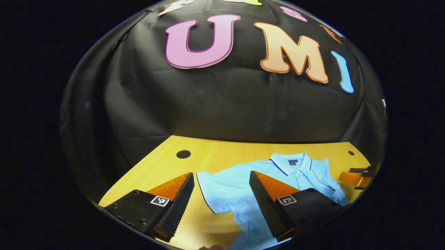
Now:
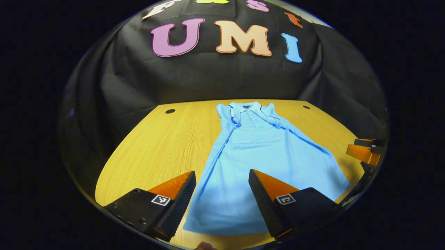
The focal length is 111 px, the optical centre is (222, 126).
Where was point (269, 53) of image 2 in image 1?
[325, 79]
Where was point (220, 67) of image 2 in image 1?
[264, 93]
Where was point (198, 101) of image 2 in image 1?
[224, 140]
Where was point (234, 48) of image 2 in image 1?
[286, 67]
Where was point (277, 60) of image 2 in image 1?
[332, 90]
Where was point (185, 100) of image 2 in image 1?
[207, 136]
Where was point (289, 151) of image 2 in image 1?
out of view
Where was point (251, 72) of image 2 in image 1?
[304, 105]
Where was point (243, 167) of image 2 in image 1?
out of view
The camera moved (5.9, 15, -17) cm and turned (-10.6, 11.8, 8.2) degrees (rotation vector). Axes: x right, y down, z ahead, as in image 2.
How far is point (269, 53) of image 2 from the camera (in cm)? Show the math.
Same point in image 1: (325, 79)
Lens distortion: too large to triangulate
Depth ≈ 47.4 cm
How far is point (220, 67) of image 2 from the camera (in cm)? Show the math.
Same point in image 1: (264, 93)
Lens distortion: too large to triangulate
Depth ≈ 50.7 cm
